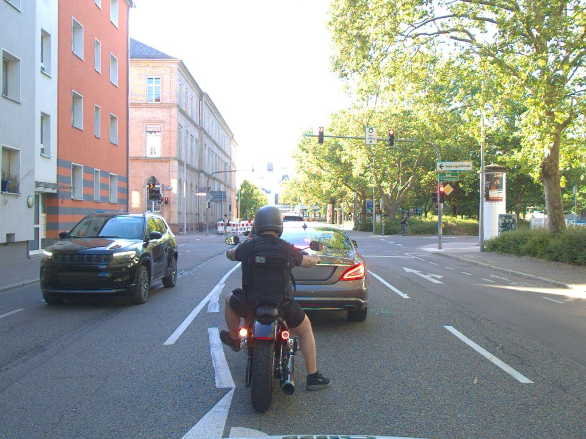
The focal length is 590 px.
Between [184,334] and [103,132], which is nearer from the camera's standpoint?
[184,334]

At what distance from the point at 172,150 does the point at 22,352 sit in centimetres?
4219

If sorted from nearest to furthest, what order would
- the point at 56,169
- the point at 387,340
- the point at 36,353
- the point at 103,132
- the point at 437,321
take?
the point at 36,353 < the point at 387,340 < the point at 437,321 < the point at 56,169 < the point at 103,132

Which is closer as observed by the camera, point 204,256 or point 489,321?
point 489,321

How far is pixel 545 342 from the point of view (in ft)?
24.9

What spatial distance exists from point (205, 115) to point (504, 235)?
145ft

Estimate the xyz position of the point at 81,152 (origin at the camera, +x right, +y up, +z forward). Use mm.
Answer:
(-8631, 2594, 24199)

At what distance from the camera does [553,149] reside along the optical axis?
68.6 feet

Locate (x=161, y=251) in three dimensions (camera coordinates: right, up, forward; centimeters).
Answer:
(-270, -63, 1215)

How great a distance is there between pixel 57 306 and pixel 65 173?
43.2 ft

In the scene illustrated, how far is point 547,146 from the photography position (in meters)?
19.1

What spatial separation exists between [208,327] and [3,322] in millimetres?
3246

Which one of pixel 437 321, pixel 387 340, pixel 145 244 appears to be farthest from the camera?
pixel 145 244

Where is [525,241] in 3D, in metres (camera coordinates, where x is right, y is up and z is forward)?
(8.95, -0.79, 22.71)

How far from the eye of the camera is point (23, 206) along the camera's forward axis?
18904 millimetres

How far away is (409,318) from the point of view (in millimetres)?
9173

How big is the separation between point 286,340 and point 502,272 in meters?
15.1

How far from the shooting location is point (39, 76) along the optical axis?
20.2m

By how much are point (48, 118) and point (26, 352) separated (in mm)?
16144

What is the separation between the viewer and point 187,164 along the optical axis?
5247cm

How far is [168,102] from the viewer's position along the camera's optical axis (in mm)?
48215

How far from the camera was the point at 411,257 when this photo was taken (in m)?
24.1

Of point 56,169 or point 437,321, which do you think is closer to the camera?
point 437,321
